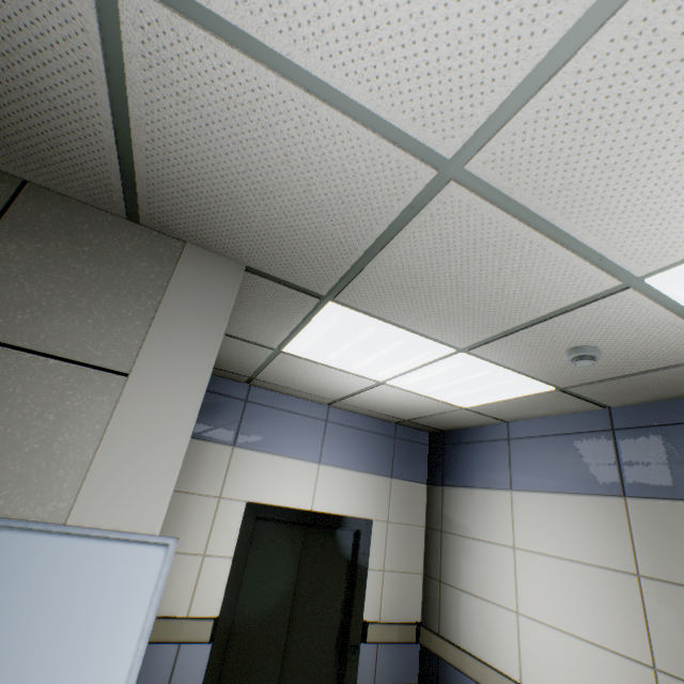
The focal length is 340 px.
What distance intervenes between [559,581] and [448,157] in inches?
133

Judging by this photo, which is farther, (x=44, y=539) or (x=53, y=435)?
(x=53, y=435)

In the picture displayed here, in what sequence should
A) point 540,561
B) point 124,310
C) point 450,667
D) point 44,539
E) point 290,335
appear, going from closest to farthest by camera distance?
point 44,539
point 124,310
point 290,335
point 540,561
point 450,667

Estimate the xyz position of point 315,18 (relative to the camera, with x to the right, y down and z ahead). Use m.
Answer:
(-0.06, -0.76, 0.81)

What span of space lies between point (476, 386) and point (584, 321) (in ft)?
3.93

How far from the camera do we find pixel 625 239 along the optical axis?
1.26 metres

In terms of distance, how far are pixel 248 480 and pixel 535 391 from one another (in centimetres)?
288

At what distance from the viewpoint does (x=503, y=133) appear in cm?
98

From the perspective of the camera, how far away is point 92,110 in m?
1.11

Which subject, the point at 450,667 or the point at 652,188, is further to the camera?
the point at 450,667

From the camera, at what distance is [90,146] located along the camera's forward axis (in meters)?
1.24

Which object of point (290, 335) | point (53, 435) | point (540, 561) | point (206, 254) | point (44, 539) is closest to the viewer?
point (44, 539)

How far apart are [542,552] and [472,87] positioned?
353 cm

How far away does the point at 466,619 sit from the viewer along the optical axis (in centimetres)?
341

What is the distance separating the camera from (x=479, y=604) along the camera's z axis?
3.34 metres

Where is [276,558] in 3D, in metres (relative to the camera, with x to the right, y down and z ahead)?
(-0.69, 2.26, 3.57)

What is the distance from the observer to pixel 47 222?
145 centimetres

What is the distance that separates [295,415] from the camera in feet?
13.2

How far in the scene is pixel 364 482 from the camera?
4145 millimetres

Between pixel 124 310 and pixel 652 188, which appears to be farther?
pixel 124 310

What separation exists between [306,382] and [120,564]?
2.44 m

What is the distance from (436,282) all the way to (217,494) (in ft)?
10.0

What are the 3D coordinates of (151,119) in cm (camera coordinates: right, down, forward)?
(-62, -72, 110)
